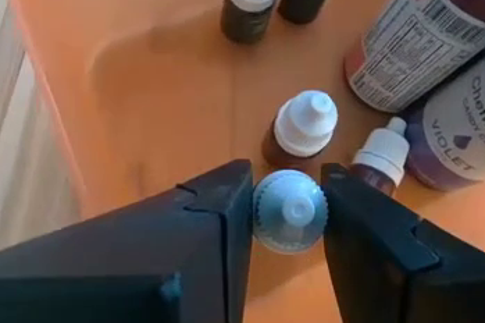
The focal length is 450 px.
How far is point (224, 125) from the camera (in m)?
0.16
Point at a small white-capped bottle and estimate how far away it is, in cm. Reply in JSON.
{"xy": [289, 210], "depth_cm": 9.0}
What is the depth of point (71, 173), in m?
0.14
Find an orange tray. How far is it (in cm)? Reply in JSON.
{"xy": [198, 109], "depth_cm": 15.9}
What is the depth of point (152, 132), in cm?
15.4
